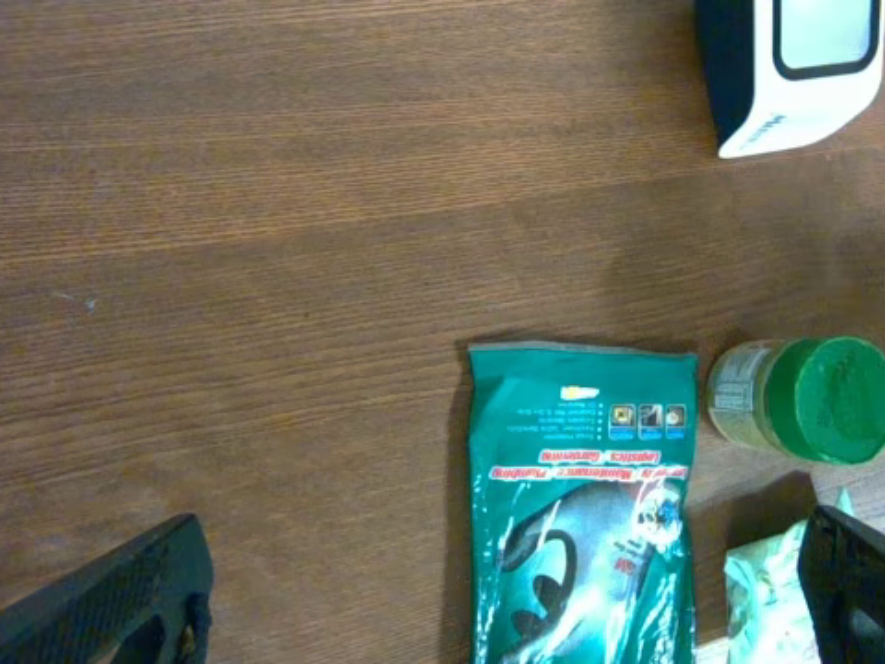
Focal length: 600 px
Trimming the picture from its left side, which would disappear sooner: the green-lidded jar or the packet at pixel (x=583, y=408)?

the packet

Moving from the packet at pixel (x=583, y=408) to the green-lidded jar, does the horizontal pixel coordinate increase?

yes

